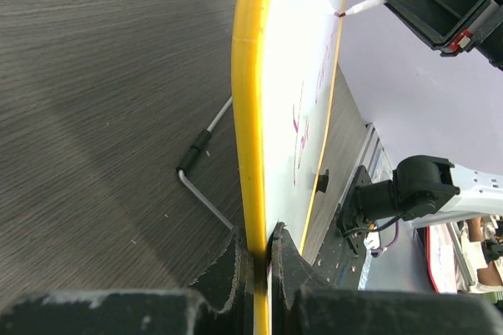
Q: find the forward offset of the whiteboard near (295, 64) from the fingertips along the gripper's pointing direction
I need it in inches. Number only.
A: 1.6
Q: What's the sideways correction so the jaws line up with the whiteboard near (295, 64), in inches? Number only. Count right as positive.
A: 0.6
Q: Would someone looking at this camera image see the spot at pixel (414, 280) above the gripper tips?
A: no
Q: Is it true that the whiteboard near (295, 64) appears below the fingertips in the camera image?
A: no
